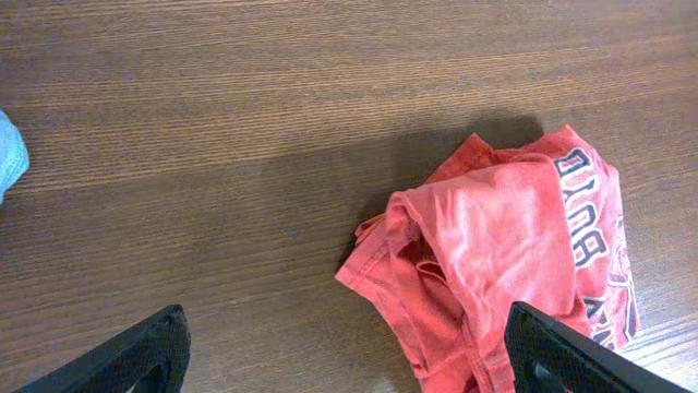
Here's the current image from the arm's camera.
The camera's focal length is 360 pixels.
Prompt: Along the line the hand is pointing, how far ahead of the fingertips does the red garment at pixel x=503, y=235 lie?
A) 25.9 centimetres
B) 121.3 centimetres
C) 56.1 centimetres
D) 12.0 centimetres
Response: D)

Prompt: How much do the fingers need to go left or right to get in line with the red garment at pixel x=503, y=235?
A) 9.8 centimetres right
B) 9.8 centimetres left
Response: A)

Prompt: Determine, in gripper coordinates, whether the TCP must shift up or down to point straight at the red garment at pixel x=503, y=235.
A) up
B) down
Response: B)

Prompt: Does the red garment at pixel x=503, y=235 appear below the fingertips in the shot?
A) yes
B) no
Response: B)

